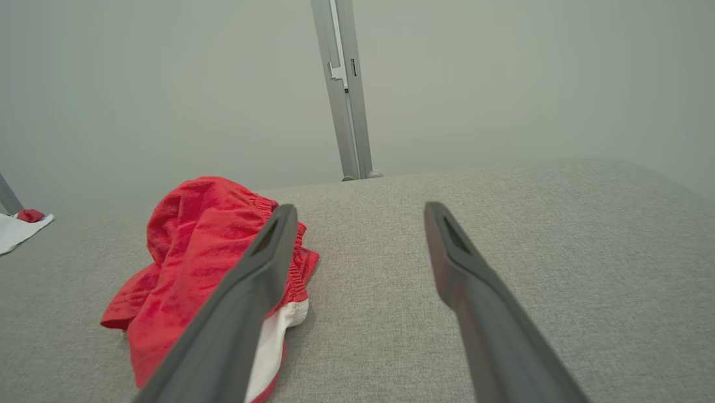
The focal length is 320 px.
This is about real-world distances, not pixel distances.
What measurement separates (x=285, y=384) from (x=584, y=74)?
2.528 ft

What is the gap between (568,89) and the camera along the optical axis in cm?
66.4

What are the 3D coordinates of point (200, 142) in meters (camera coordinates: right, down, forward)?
(-0.381, -0.143, 0.763)

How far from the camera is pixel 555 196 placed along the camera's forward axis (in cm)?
36.4

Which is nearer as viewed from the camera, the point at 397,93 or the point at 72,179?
the point at 397,93

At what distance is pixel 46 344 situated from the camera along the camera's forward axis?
0.869 feet

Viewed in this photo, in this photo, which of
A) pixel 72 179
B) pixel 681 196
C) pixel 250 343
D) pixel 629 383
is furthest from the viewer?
pixel 72 179

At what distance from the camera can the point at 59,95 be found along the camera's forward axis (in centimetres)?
72.1

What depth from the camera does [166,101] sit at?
0.718m

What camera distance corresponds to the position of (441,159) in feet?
2.483

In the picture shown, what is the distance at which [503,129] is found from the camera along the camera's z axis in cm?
71.3

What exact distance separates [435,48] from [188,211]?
1.907ft

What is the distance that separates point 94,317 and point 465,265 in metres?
0.347

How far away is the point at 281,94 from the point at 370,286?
553mm

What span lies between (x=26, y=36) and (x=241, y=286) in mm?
1009

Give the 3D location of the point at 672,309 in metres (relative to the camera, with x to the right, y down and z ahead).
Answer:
(0.219, 0.075, 0.223)

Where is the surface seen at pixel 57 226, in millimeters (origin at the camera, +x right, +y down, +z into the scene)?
(-473, 41, 484)

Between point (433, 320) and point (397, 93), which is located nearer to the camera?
point (433, 320)

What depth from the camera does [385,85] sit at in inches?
26.86

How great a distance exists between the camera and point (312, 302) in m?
0.268

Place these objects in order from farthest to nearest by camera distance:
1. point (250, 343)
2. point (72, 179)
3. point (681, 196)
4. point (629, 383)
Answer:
point (72, 179)
point (681, 196)
point (629, 383)
point (250, 343)

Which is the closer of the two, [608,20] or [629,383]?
[629,383]

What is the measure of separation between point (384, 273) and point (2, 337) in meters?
0.361
